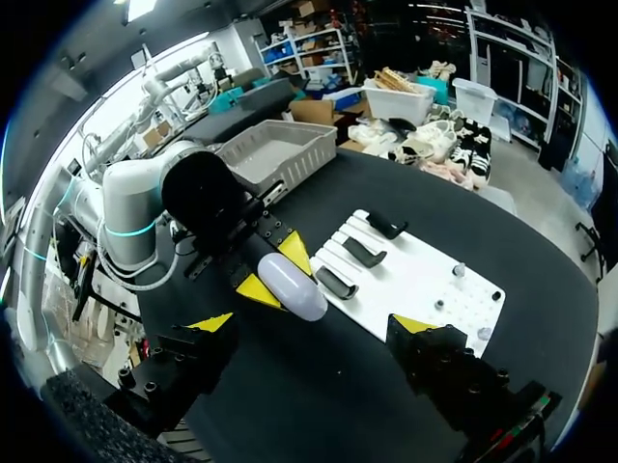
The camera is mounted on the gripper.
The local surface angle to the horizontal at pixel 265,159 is 1°.
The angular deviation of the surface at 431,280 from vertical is 90°.
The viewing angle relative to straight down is 41°.
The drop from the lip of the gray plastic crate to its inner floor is 0.08 m.
